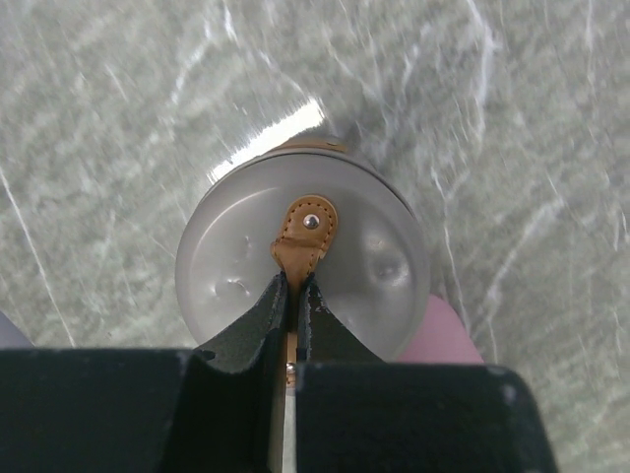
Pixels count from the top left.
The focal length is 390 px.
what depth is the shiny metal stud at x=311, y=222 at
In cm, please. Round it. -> approx. 15 cm
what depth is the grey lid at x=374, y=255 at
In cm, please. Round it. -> approx. 15 cm
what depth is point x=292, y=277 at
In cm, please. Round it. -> approx. 14 cm
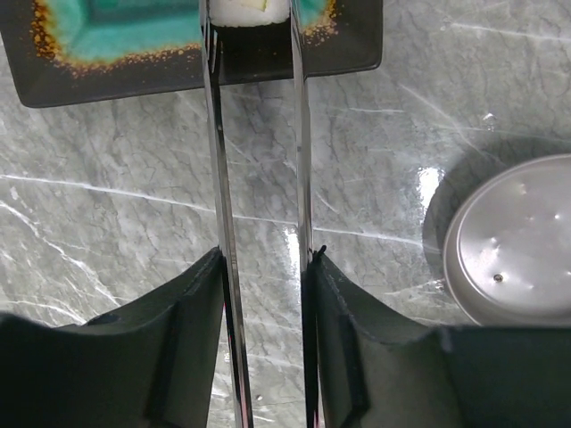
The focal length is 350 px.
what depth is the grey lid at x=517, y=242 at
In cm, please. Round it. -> approx. 21 cm
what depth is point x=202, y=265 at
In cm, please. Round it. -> approx. 12 cm
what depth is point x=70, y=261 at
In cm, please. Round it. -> approx. 25 cm
